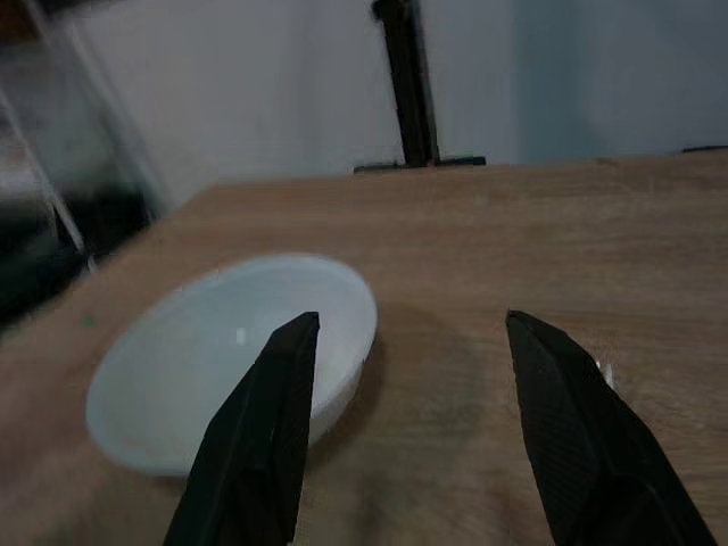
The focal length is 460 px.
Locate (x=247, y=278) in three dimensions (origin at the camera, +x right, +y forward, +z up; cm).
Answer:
(-7.1, 27.6, -0.7)

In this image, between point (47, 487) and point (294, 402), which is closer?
point (294, 402)

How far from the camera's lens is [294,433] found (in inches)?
3.08

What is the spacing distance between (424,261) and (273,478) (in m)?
0.256

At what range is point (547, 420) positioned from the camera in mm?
83

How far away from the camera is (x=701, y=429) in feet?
0.604

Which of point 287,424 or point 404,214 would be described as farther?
point 404,214

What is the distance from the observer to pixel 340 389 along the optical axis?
190mm

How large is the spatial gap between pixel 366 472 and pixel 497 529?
56mm

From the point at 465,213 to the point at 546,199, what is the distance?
2.33 inches

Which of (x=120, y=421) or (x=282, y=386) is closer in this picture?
(x=282, y=386)

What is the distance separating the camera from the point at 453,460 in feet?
0.641

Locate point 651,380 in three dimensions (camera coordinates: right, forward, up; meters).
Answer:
(0.128, 0.206, -0.051)

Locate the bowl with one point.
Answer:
[228, 354]

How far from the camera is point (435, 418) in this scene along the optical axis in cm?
21.2

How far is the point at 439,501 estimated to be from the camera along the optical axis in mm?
183

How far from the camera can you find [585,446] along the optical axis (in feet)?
0.225
